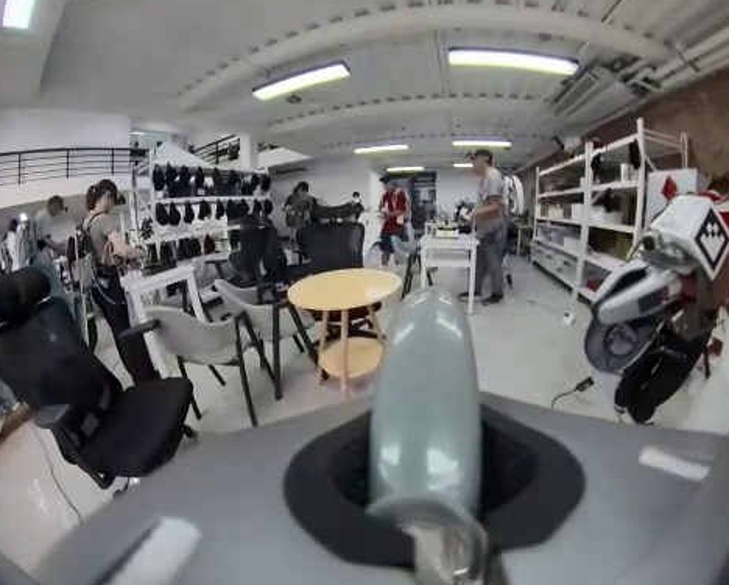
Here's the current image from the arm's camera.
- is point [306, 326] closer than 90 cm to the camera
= No.
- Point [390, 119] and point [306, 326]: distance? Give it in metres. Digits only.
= 3.938
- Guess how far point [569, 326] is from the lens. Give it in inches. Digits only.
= 67.1
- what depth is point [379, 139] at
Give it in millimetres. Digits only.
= 4591
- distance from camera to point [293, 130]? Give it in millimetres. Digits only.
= 3751
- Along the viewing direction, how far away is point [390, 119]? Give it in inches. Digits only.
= 139.1
